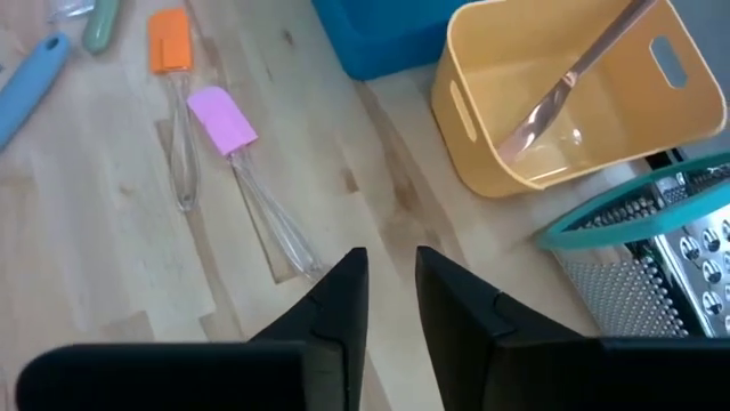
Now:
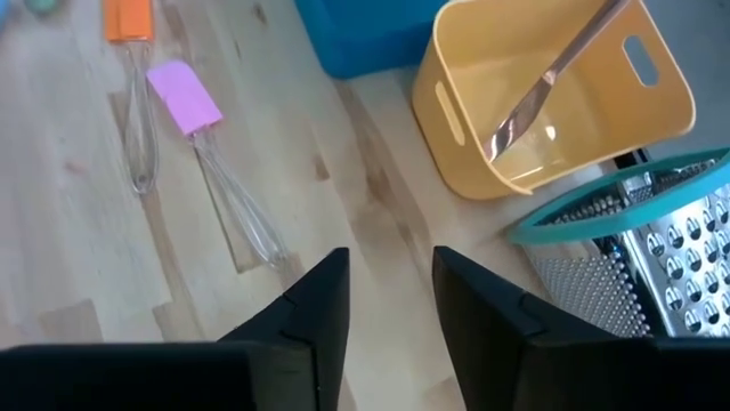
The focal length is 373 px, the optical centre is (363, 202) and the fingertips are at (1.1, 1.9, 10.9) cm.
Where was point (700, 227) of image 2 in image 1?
out of view
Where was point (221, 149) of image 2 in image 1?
[257, 167]
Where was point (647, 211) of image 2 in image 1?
[681, 214]
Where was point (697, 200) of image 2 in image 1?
out of view
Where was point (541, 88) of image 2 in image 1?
[560, 89]
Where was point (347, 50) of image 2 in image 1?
[368, 53]
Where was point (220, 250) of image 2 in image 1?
[259, 262]
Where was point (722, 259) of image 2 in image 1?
out of view
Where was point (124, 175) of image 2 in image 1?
[171, 194]
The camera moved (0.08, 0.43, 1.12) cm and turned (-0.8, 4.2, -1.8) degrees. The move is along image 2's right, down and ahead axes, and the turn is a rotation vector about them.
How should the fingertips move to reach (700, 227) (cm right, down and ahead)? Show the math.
Same point in image 1: out of view, so can't triangulate
Depth: about 21.0 cm
Right of the camera: about 19.3 cm
Down from the camera: about 1.4 cm
From the fingertips = (right, down, depth) - fingertips = (19.3, 1.4, 21.0) - (1.1, 1.9, 10.9) = (18.2, -0.5, 10.1) cm
Is that point where the fingertips would close? no
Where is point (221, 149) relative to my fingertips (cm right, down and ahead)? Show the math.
Same point in image 1: (257, 167)
Lens distortion: small
Without the rotation = (257, 167) rotated by (0.8, -4.2, 1.8) degrees = (228, 157)
Disparity in y = 157 - 149 = 8 px, too small to triangulate
Depth: about 27.4 cm
Right of the camera = (x - centre x) * depth / focal length = (221 - 363) * 27.4 / 373 = -10.4 cm
Down from the camera = (y - centre y) * depth / focal length = (149 - 202) * 27.4 / 373 = -3.9 cm
From the fingertips = (right, down, depth) - fingertips = (-10.4, -3.9, 27.4) - (1.1, 1.9, 10.9) = (-11.5, -5.8, 16.5) cm
Is that point where the fingertips would close? no
